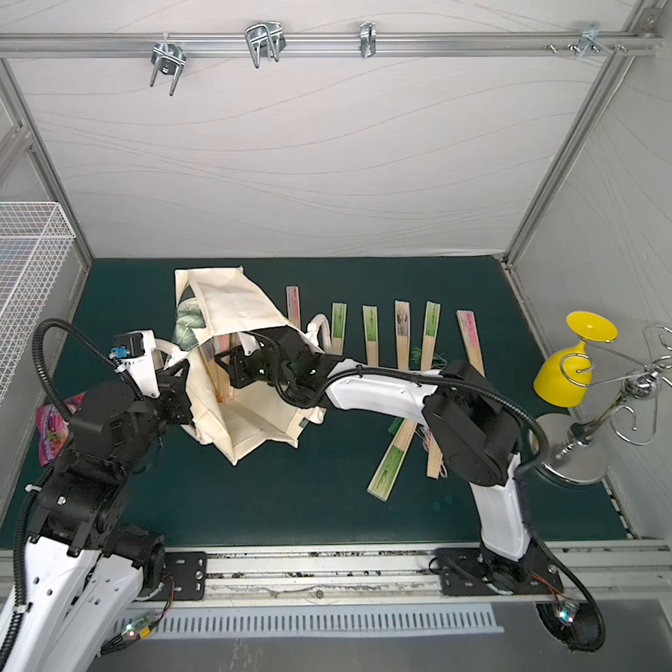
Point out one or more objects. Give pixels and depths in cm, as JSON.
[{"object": "bamboo folding fan pink tassel", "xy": [401, 309], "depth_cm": 112.5}]
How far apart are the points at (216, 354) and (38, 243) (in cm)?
36.4
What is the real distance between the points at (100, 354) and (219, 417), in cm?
23.0
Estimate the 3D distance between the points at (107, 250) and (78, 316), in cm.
22.1
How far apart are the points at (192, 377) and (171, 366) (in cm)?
6.8
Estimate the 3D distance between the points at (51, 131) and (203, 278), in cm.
49.1
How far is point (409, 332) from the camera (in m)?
1.080
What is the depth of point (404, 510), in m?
0.831
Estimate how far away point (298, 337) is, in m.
0.715
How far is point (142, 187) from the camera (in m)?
1.081
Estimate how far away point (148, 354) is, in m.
0.602
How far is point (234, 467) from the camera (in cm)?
68.4
